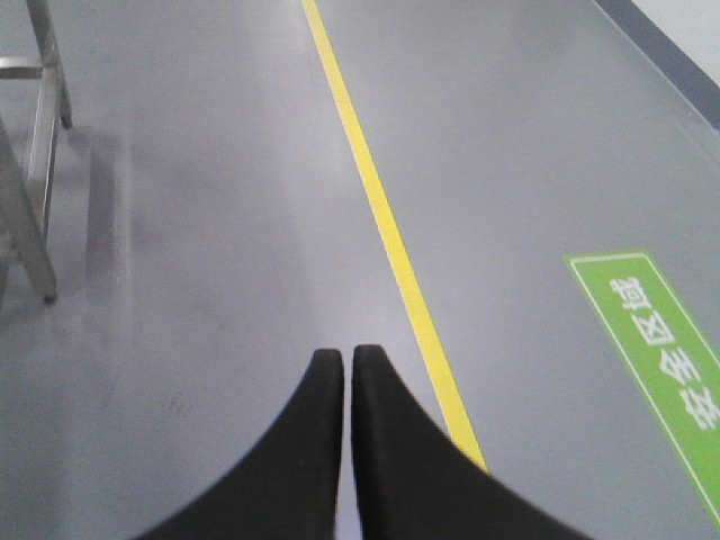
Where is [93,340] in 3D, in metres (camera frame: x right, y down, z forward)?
(-0.526, 0.203, 1.166)

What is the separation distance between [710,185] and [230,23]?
1.796 metres

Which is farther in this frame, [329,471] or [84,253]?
[84,253]

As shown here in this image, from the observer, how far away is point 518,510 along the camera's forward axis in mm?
63

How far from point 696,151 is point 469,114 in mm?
887

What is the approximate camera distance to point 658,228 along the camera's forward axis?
5.699 feet

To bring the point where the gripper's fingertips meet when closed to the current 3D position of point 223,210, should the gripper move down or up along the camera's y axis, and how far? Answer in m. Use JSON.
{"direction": "up", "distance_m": 0.116}

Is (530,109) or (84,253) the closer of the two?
(84,253)

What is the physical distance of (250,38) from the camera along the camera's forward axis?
1979 mm

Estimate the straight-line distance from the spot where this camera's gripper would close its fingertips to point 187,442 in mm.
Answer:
1056

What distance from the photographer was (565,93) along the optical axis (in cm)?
215.2

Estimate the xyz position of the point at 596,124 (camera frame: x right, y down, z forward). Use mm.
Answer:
(927, -440, 2056)

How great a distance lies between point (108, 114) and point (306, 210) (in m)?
0.648

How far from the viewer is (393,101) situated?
190.0 centimetres

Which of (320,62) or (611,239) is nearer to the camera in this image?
(611,239)

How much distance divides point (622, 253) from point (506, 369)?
0.607 m

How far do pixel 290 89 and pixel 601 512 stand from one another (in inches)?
57.11

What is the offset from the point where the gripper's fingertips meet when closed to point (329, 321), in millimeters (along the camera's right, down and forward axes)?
(-39, 151, 1174)

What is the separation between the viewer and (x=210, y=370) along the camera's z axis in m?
1.168

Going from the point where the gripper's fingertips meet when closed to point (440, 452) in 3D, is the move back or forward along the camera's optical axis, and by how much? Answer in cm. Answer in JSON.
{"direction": "back", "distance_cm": 4.3}

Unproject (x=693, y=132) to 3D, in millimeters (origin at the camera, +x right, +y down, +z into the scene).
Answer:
(1347, -431, 2157)

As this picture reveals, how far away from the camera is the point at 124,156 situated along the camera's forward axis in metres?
1.511

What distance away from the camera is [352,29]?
215.0cm

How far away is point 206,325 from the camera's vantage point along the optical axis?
1.232 metres

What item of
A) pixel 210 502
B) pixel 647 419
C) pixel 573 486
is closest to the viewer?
pixel 210 502

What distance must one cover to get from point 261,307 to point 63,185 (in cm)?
61.0

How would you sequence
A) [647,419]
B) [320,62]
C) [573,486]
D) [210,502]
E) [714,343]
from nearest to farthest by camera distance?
[210,502] → [573,486] → [647,419] → [714,343] → [320,62]
